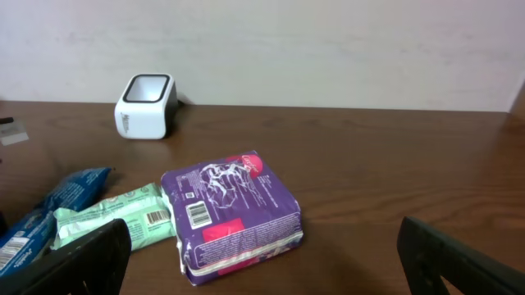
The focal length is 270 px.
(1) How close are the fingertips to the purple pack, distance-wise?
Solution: 16.2 cm
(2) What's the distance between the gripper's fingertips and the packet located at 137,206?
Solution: 23.9 cm
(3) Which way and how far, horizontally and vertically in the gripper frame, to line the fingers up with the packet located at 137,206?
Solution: left: 13.5 cm, down: 10.9 cm
